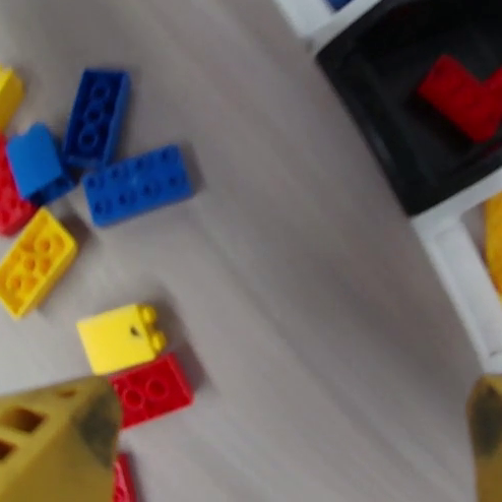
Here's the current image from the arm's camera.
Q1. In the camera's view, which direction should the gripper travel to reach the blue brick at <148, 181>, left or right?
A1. left

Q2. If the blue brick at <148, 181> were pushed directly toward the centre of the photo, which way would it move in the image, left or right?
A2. right

